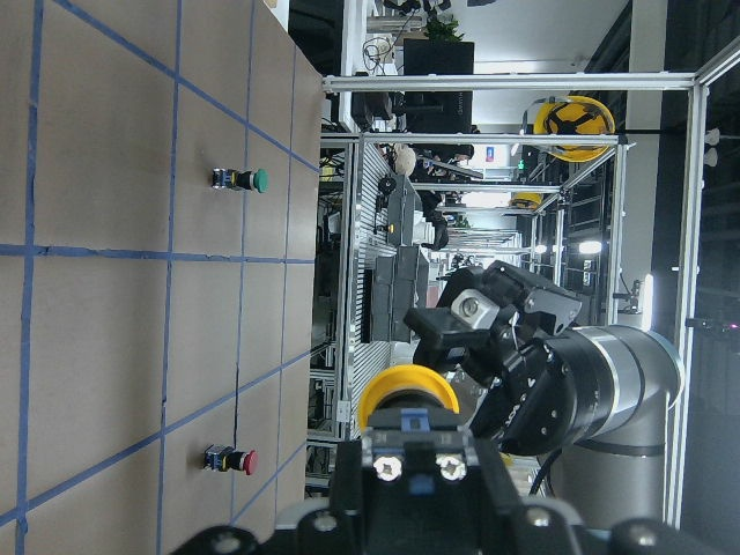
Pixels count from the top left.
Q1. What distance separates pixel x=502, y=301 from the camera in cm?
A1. 28.0

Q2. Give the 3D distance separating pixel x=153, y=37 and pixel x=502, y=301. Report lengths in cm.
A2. 59.5

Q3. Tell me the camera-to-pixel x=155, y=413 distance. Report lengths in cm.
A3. 71.0

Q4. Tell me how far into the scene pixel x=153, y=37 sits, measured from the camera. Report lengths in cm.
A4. 65.9

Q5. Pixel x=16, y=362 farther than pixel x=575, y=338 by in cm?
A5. 16.3

